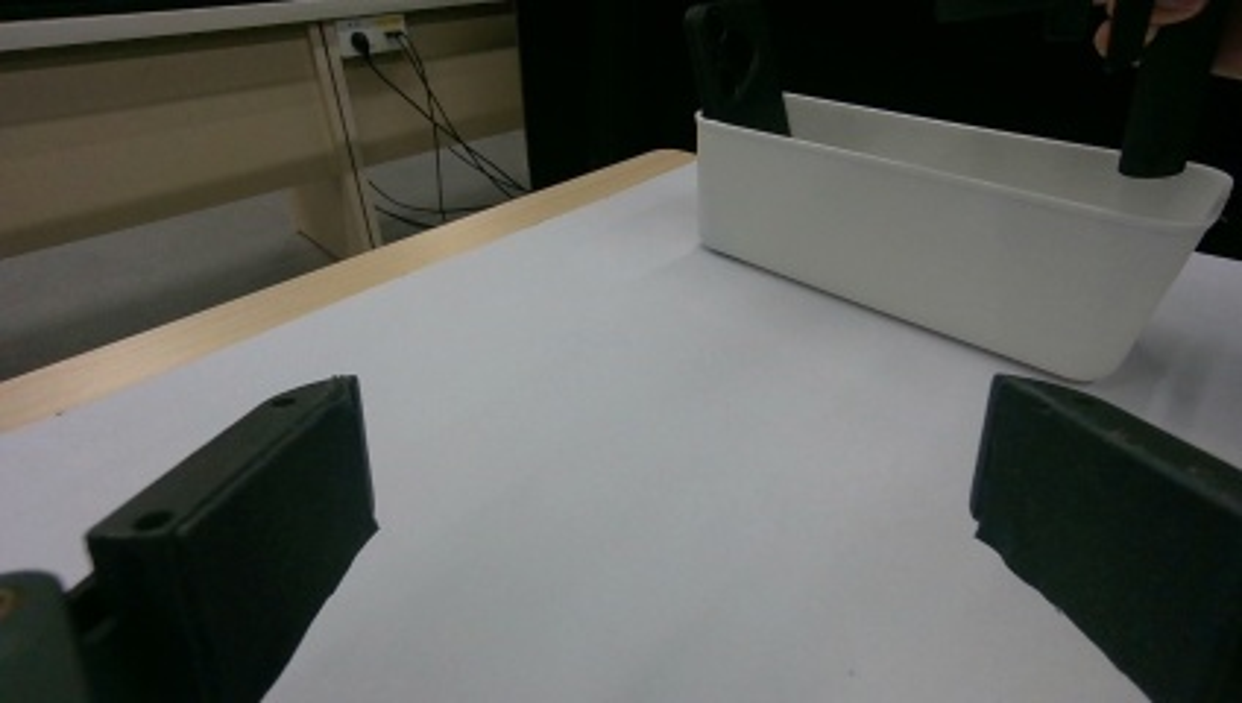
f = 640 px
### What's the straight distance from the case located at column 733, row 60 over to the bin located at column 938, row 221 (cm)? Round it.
18 cm

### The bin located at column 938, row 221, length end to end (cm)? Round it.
26 cm

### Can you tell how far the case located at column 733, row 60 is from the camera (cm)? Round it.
42 cm

